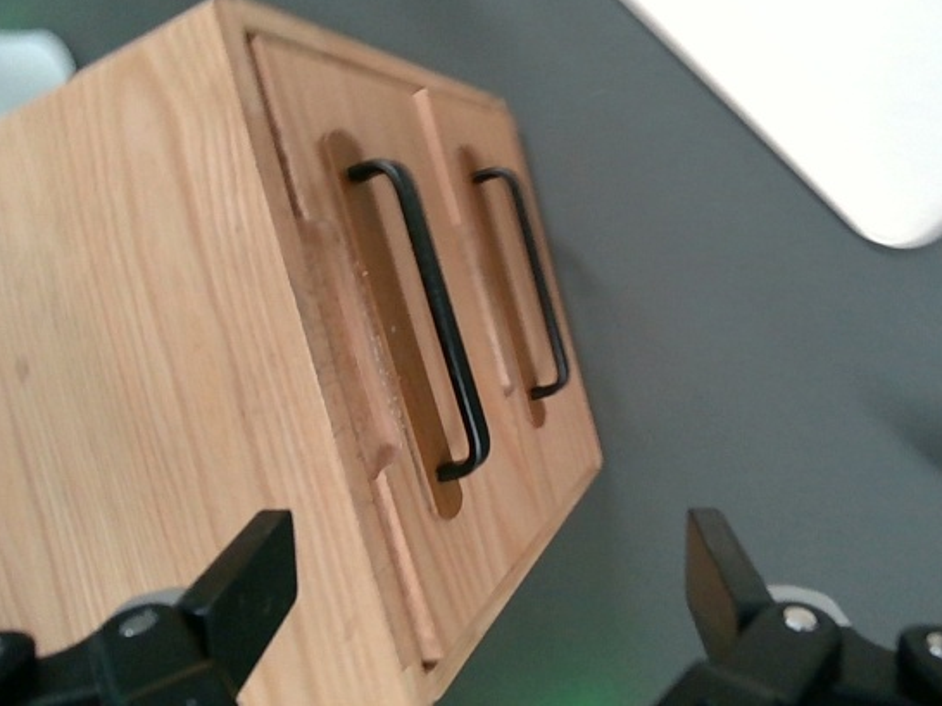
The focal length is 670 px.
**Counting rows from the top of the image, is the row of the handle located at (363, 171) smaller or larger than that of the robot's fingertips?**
smaller

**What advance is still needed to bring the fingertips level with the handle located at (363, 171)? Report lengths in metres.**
approx. 0.192 m

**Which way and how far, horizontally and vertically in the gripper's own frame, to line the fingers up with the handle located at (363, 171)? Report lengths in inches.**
2.9 in left and 3.6 in up

